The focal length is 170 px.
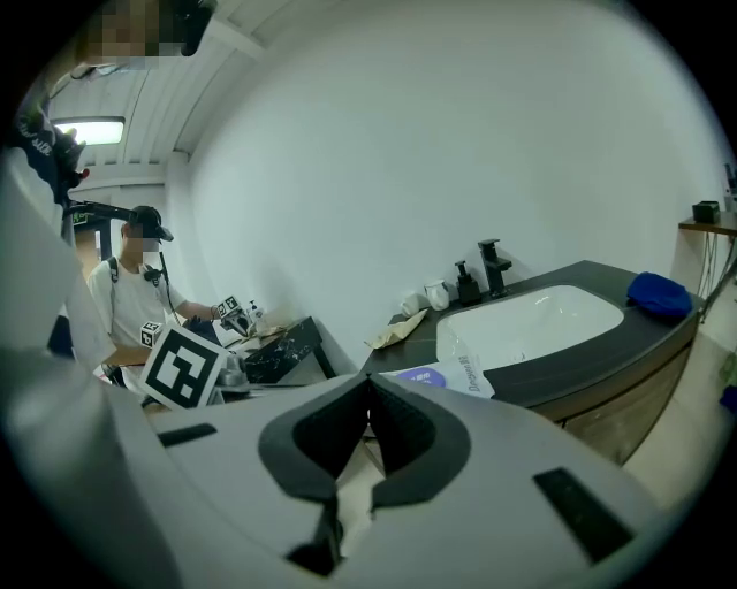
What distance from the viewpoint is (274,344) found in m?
0.618

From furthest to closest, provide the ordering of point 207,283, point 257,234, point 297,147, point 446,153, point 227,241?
point 207,283 → point 227,241 → point 257,234 → point 297,147 → point 446,153

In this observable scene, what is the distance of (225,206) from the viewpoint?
2.981 feet

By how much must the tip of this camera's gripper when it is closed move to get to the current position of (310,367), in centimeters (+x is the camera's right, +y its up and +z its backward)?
(-32.9, -38.4, -81.8)

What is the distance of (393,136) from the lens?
20.13 inches

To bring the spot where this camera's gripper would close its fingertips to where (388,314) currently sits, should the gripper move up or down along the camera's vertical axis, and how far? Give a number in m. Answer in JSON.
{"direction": "down", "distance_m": 0.042}

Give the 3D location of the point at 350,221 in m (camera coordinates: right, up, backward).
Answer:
(-0.072, 0.277, -0.655)

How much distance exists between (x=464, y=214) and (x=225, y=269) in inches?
58.15

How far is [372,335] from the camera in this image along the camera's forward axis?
765 millimetres

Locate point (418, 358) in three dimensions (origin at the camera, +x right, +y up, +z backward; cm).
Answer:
(11.2, -15.0, -36.9)

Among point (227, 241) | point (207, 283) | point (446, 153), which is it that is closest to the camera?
point (446, 153)

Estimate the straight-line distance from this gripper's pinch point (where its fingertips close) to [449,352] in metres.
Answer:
0.319

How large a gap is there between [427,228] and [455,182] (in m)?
0.186

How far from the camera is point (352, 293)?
73.7cm

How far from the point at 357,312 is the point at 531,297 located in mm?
636

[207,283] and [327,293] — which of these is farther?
[207,283]

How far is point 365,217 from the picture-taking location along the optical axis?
632 millimetres

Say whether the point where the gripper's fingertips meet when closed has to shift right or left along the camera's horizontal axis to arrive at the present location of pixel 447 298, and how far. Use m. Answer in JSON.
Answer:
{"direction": "right", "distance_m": 0.270}

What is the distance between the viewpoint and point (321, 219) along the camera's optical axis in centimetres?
69.4

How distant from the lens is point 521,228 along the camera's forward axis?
45.4cm

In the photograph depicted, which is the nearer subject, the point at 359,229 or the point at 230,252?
the point at 359,229

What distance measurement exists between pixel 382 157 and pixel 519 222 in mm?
534

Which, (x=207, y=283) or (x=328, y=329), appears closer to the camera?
(x=328, y=329)

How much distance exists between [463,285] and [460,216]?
0.234 m

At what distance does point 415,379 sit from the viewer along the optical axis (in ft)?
0.865

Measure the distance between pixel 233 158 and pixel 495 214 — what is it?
58.57 inches

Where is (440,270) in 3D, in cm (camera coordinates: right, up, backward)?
(25.5, 7.4, -59.1)
